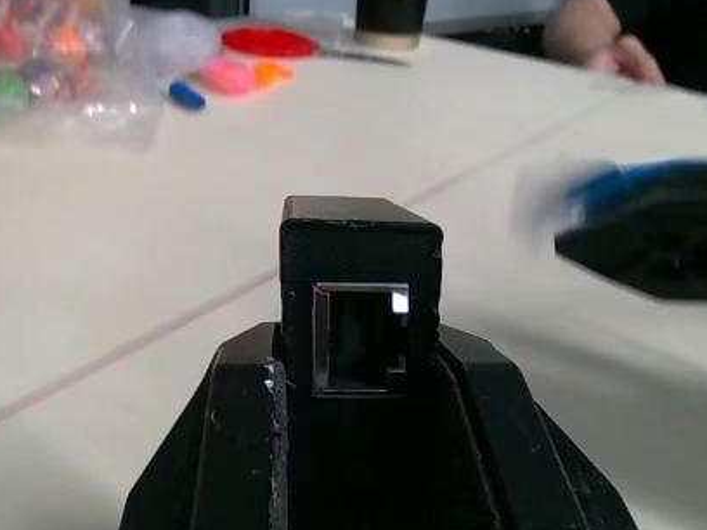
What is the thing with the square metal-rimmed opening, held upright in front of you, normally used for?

It looks like a socket or connector housing, which is normally used for plugging something into.

Camera-to-spot at pixel (234, 345) range?

87 millimeters

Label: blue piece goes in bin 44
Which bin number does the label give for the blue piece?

Bin 44

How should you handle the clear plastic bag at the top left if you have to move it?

Grip it gently by a gathered fold of the plastic so that it doesn't tear or spill what's inside.

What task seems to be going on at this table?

Handling small objects with grippers

